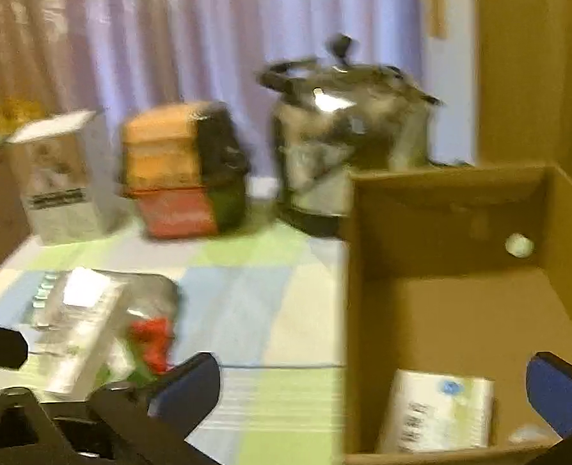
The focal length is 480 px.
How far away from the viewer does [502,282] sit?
476mm

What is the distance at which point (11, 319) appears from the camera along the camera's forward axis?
1.837ft

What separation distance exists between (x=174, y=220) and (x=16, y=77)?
158.9cm

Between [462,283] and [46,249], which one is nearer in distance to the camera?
[462,283]

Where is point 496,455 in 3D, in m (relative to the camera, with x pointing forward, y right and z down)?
(0.168, 0.084, 0.093)

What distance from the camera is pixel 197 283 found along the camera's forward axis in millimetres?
574

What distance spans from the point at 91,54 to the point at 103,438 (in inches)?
70.87

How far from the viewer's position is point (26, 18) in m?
1.587

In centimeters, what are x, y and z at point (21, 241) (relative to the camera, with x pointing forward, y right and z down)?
(139.4, -87.0, 2.3)

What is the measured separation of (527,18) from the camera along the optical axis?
2.069 ft

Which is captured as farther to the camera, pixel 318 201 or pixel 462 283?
pixel 318 201

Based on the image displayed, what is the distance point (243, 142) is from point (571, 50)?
541 millimetres

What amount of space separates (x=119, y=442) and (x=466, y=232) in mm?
454

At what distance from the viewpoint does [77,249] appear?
70.7cm

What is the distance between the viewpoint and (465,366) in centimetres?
38.5

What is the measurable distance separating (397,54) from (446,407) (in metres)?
1.358

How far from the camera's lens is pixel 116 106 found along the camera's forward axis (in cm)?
165.4

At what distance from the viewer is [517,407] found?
12.98 inches

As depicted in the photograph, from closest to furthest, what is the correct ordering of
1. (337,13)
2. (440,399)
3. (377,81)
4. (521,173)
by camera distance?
1. (440,399)
2. (521,173)
3. (377,81)
4. (337,13)

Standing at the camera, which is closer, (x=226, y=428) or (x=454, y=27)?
(x=226, y=428)

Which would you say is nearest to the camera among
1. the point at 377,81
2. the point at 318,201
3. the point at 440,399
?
the point at 440,399

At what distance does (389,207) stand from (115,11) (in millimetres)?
1453

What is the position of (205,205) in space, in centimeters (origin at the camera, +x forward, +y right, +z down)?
(63.7, -10.8, -3.6)
